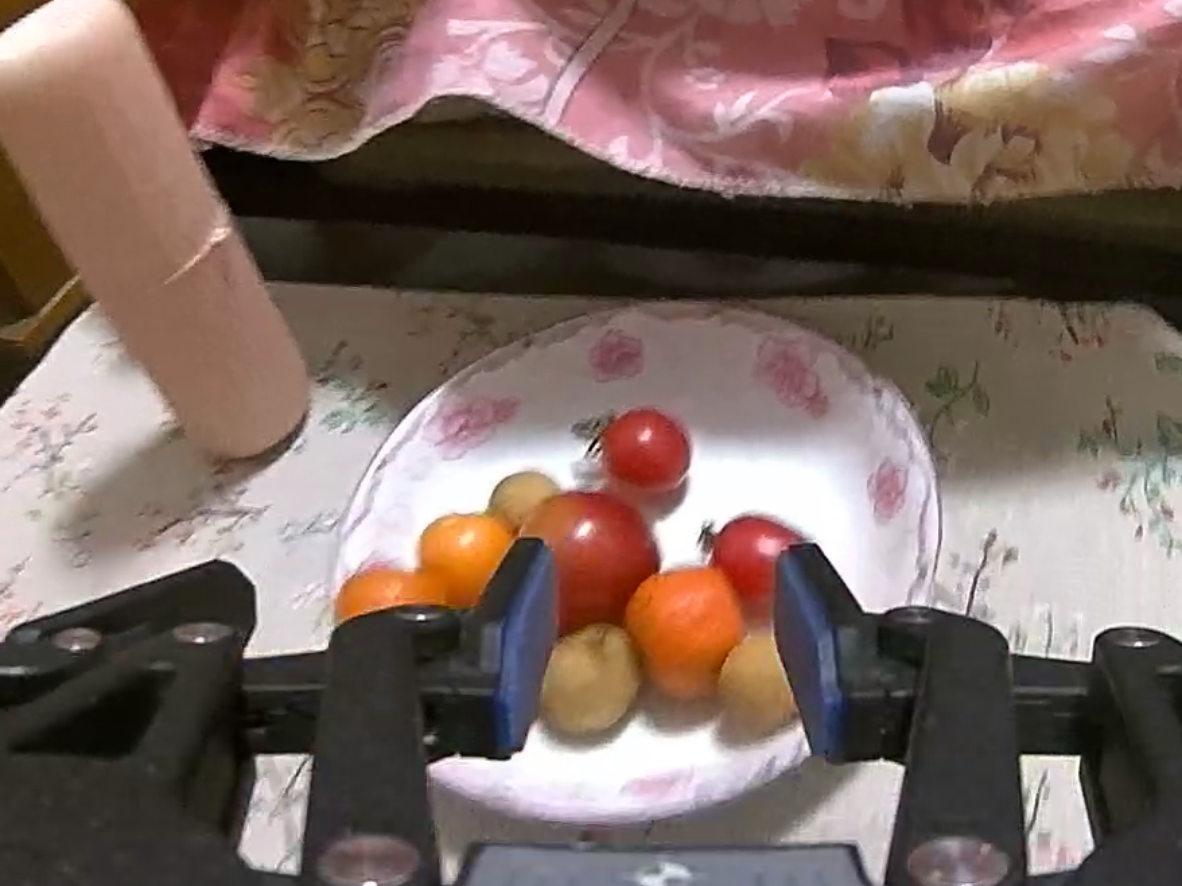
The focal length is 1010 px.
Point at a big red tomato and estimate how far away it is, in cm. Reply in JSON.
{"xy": [595, 544], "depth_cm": 27.3}
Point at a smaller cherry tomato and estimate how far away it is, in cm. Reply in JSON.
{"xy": [646, 450], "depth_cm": 31.1}
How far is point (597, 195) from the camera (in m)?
0.368
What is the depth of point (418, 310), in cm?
40.3
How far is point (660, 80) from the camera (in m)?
0.300
